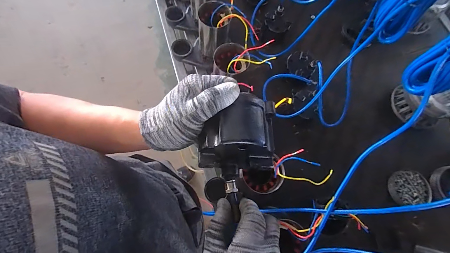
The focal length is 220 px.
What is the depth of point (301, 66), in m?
0.68
